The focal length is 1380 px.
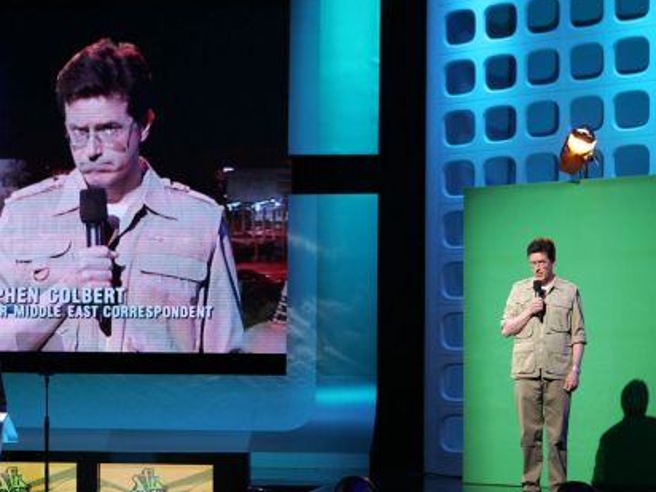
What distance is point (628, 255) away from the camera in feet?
30.3

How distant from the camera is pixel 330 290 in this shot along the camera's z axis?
11.8m

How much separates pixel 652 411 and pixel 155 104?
4.81m

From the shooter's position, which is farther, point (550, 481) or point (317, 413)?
point (317, 413)

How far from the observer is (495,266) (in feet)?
31.9

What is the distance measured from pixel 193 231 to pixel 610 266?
3644 millimetres

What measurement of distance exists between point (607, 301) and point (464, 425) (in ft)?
4.48

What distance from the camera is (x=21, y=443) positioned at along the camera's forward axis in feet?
36.8

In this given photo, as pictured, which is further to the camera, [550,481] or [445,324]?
[445,324]

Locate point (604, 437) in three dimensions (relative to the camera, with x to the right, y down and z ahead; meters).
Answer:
(1.81, 1.26, 9.15)

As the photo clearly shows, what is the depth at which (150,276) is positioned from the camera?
11.3 meters

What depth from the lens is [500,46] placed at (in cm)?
1048

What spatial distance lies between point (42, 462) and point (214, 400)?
2378mm

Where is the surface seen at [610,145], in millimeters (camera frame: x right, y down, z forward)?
(2012, -714, 9968)

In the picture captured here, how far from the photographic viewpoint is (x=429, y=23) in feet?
35.7

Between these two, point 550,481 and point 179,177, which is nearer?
point 550,481

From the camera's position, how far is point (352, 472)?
36.5 feet

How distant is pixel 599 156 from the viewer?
393 inches

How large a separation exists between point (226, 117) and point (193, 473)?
3138 mm

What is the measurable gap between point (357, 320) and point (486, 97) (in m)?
2.34

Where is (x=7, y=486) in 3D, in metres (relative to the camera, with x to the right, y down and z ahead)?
(-2.27, 1.71, 9.64)
